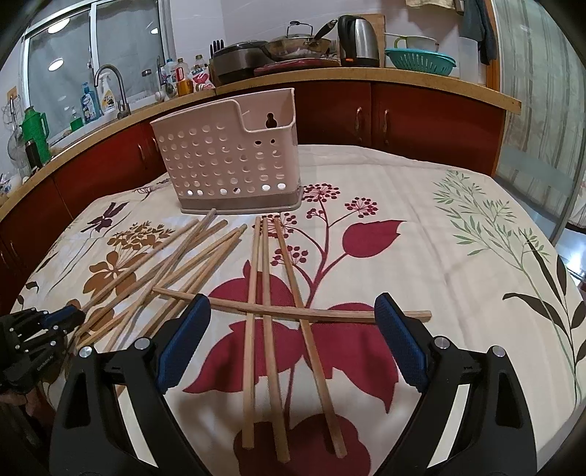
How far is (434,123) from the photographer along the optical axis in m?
0.451

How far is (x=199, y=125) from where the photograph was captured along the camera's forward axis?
0.714 ft

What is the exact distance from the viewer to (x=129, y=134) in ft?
2.021

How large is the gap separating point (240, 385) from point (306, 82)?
2.473ft

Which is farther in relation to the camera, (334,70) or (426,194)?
(334,70)

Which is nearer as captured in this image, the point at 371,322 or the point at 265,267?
the point at 371,322

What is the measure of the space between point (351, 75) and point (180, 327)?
67.1cm

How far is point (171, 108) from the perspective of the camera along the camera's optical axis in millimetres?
714

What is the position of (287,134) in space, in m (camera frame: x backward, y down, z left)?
(-0.227, -0.110, 0.006)

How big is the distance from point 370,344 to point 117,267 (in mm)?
307

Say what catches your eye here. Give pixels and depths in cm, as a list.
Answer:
- red-cabinet kitchen counter (402,110): 48.5 cm
- holder (230,161): 24.9 cm
- table (457,227): 22.5 cm

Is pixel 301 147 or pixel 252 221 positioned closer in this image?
pixel 252 221

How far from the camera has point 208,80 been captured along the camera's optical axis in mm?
977

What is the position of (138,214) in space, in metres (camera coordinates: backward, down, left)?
(-0.338, -0.039, 0.281)

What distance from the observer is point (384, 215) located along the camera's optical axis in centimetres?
25.8

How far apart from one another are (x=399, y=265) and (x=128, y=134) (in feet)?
3.028

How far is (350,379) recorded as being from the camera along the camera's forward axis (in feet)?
0.408

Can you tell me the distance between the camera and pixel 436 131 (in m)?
0.462
